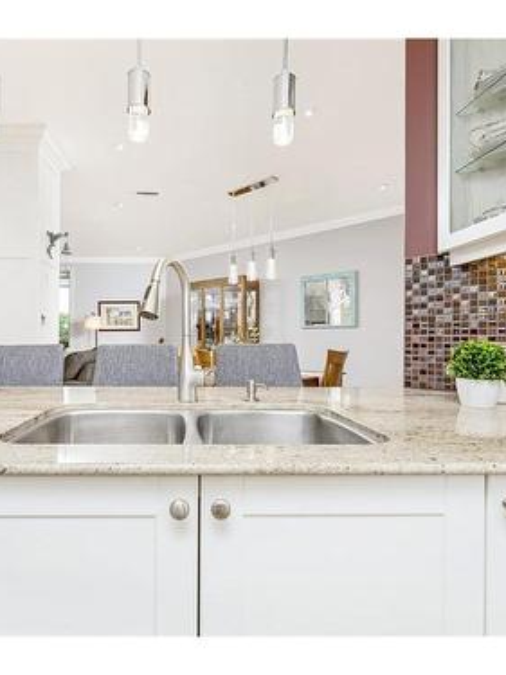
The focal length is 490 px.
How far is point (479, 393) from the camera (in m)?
1.315
